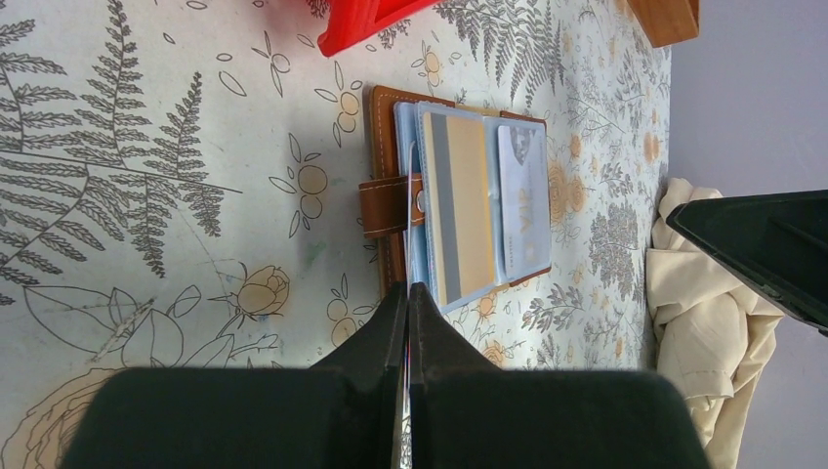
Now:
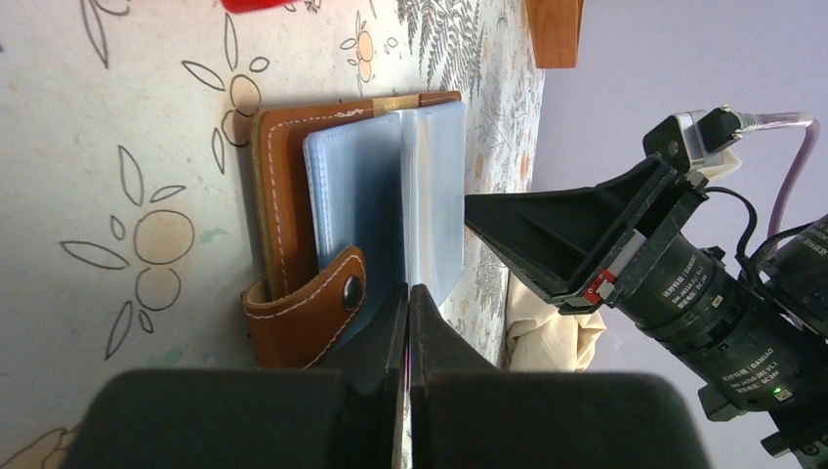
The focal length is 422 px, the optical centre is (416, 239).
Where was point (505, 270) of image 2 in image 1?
[637, 252]
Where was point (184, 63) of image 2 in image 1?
[315, 90]
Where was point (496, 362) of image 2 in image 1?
[638, 351]
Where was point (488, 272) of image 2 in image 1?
[608, 250]
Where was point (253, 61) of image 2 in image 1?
[352, 83]
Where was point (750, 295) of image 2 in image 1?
out of view
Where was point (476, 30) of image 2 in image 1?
[549, 29]
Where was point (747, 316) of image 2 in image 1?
out of view
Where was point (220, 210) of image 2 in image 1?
[340, 168]
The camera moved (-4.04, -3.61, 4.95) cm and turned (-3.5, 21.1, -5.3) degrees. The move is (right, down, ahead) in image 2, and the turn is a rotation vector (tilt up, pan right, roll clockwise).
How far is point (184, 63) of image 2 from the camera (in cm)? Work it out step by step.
Same point in image 1: (315, 90)
Lens distortion: small
Without the rotation = (315, 90) rotated by (3.5, -21.1, 5.3) degrees = (140, 12)
Parallax in y = 12 - 63 = -51 px
Pixels from centre = 12 - 239 = -227 px
Depth = (focal length · move down - pixels from centre · move ahead) / parallax = (422 · (-3.61) - (-227) · 4.95) / (-51) = (-1523.42 - (-1123.65)) / (-51) = -399.77 / (-51) = 7.8 cm
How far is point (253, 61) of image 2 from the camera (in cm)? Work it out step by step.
Same point in image 1: (352, 83)
Lens distortion: small
Without the rotation = (352, 83) rotated by (3.5, -21.1, 5.3) degrees = (190, 15)
Parallax in x = 190 - 253 = -63 px
Pixels from centre = 190 - 416 = -226 px
Depth = (focal length · move right - pixels from centre · move ahead) / parallax = (422 · (-4.04) - (-226) · 4.95) / (-63) = (-1704.88 - (-1118.7)) / (-63) = -586.18 / (-63) = 9.3 cm
